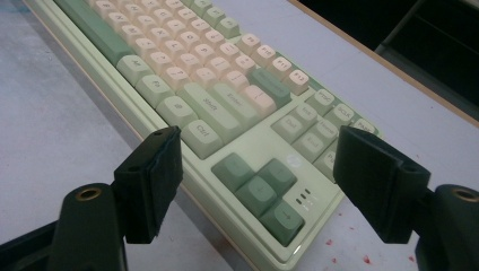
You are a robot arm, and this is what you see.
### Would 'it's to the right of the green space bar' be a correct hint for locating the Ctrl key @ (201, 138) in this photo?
yes

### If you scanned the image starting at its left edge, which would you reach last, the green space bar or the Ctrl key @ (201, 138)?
the Ctrl key

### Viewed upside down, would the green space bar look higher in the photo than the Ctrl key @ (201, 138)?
no

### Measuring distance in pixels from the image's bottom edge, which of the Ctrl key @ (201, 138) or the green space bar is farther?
the green space bar

